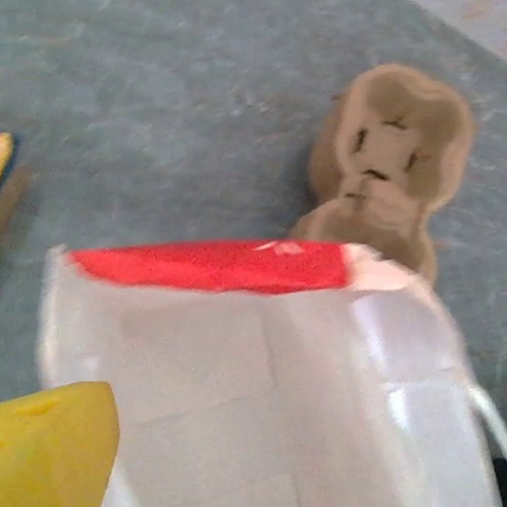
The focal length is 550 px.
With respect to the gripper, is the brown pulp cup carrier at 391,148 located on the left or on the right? Right.
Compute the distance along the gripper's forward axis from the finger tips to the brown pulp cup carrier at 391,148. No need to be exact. 36 centimetres.
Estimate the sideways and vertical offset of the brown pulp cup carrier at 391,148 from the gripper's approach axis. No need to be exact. Right by 6 centimetres, then down by 8 centimetres.
